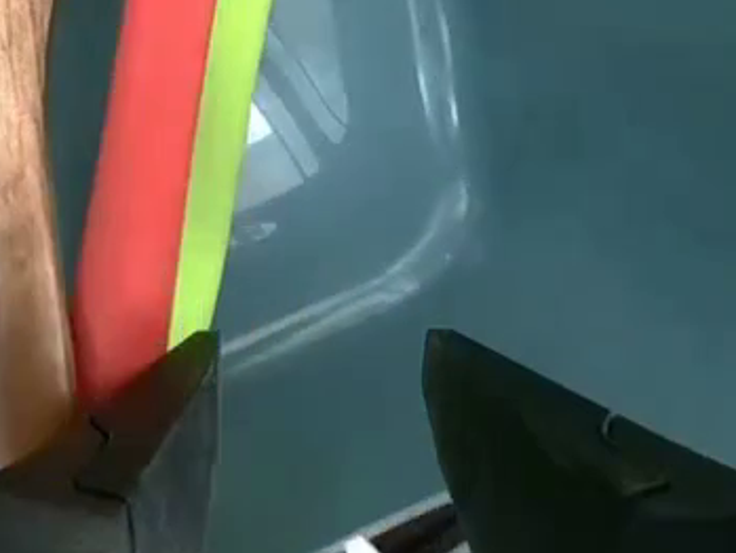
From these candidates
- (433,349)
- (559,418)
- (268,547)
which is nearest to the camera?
(559,418)

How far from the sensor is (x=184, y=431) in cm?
7.6

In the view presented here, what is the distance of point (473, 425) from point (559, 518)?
0.020m

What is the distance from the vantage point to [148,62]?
0.082 m

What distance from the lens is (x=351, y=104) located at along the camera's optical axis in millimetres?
162

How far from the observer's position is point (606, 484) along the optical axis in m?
0.066

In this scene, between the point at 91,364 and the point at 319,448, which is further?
the point at 319,448

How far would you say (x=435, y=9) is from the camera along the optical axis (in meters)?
0.160

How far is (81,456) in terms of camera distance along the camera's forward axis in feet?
0.203

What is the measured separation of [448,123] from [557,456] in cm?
12.0

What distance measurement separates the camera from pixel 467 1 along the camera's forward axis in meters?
0.160

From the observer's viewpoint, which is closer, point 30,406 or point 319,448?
point 30,406

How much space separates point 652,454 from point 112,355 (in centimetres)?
6.4

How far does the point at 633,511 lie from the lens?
0.062m

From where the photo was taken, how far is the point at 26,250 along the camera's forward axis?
8.2 cm

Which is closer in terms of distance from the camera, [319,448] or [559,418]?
[559,418]

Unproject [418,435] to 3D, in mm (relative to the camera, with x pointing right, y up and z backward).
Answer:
(12, -41, -184)

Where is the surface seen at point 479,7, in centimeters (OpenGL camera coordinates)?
(2.5, 6.2, -16.0)

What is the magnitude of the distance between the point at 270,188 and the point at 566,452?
10.8 centimetres

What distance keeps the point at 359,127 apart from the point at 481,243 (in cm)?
5.0

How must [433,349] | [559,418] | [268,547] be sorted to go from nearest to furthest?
[559,418] → [433,349] → [268,547]

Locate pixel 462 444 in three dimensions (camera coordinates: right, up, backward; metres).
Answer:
(0.012, -0.022, -0.094)
